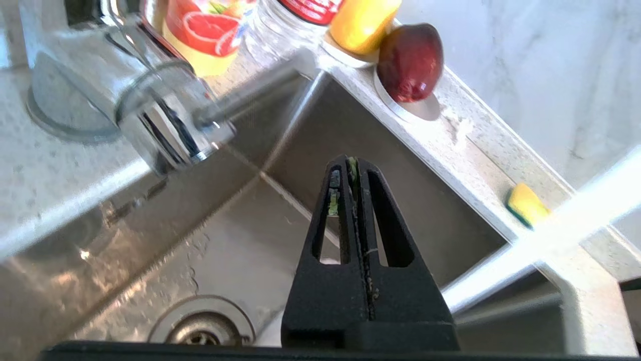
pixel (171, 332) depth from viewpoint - 0.370 meters
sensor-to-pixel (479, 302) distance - 0.483 meters
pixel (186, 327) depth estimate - 0.378 meters
